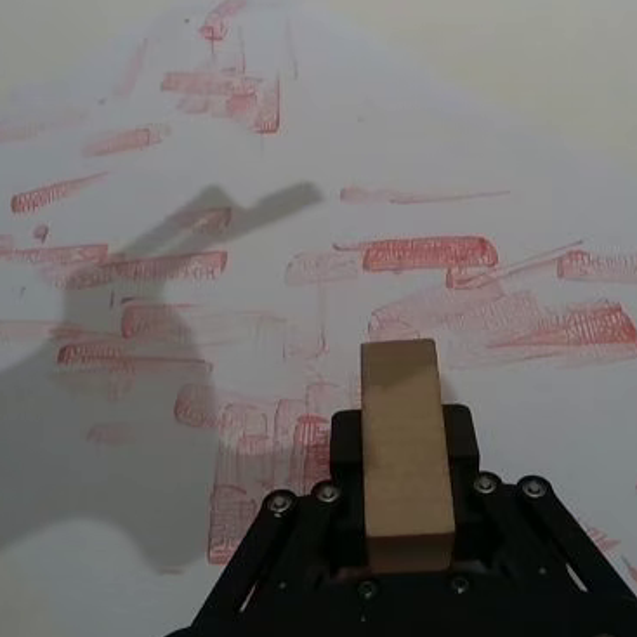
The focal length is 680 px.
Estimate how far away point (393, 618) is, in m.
0.106
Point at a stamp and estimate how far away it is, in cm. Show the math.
Location: (400, 396)
Endpoints: (363, 458), (447, 454)
Size in pixels = √((447 - 363)² + (458 - 454)²) = 84 px
True size ≈ 1.8 cm
Distance = focal length · true size / size in pixels = 680 · 1.8 / 84 = 14.6 cm
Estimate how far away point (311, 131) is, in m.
0.212
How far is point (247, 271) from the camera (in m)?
0.189
